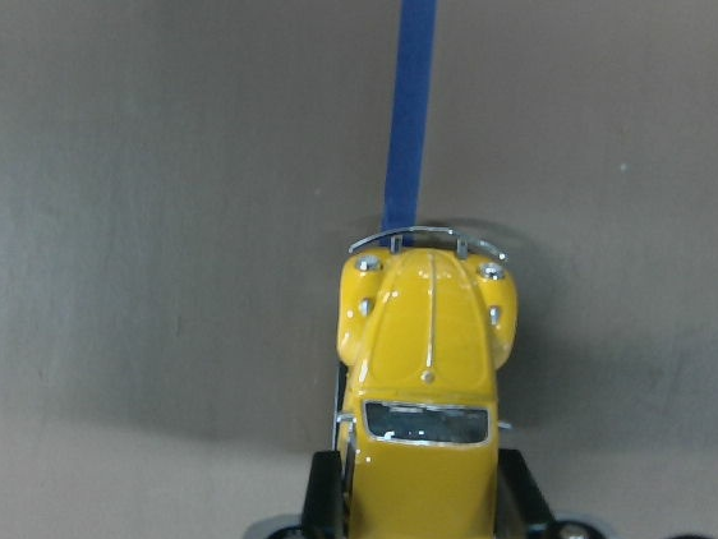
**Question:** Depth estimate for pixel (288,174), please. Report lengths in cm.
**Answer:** 17.4 centimetres

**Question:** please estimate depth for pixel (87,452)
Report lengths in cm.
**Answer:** 18.0 centimetres

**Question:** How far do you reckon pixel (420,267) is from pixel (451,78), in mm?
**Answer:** 60 millimetres

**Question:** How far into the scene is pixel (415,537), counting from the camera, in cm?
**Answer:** 13.6 centimetres

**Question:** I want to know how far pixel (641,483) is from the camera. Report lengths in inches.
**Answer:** 7.3 inches

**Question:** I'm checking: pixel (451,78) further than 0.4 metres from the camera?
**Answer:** no

